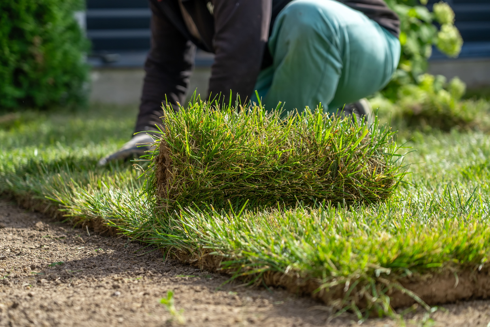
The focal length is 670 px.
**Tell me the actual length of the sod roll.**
about 40.0 cm

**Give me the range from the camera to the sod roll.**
about 107.1 cm

